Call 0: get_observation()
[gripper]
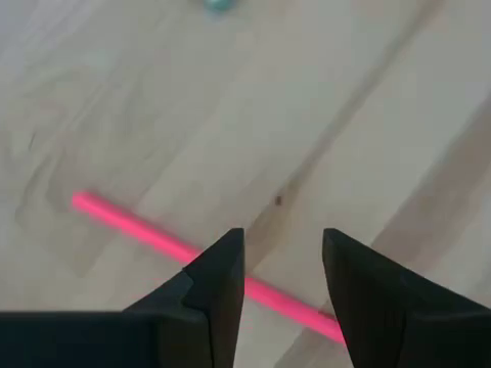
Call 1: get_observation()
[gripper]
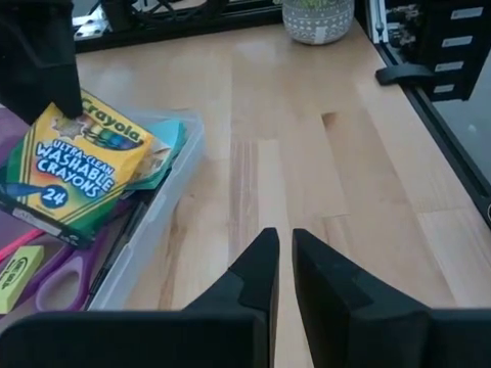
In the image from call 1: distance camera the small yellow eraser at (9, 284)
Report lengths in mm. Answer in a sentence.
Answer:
Looking through the camera, the small yellow eraser at (9, 284) is about 222 millimeters away.
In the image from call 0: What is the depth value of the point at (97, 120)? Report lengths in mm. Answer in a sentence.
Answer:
Seen from the camera, the point at (97, 120) lies at a depth of 151 millimeters.
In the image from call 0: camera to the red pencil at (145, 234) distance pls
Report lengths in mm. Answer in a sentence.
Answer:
In camera coordinates, the red pencil at (145, 234) has a depth of 148 millimeters.
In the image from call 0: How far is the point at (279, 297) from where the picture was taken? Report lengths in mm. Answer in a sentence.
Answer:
Along the camera's viewing axis, the point at (279, 297) is 146 millimeters out.
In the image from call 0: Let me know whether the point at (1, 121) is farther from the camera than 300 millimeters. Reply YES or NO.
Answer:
NO
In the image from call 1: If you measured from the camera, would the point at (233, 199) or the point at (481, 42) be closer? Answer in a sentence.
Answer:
Between the point at (481, 42) and the point at (233, 199), the nearer to the camera turns out to be the point at (233, 199).
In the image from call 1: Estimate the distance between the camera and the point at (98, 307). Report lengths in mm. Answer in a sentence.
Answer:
The point at (98, 307) has a depth from the camera of 198 millimeters.
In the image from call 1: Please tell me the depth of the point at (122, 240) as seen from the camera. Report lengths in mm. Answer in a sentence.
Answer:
The camera sees the point at (122, 240) at a depth of 246 millimeters.
